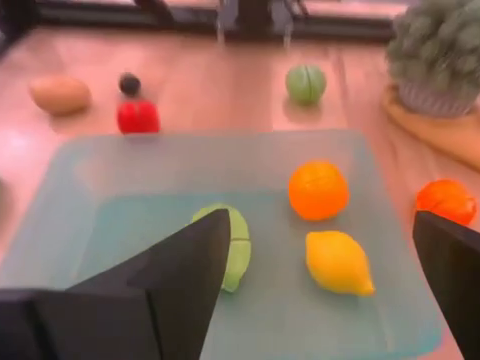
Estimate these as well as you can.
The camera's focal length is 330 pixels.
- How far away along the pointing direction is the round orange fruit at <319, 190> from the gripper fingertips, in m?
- 0.158 m
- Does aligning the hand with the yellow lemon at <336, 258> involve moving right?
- yes
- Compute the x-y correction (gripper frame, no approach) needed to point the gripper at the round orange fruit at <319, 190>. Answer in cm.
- right: 1.6 cm; down: 5.1 cm
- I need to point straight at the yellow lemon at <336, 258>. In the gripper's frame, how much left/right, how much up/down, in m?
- right: 0.024 m; down: 0.082 m
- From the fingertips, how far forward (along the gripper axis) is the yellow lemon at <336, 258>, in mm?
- 105 mm
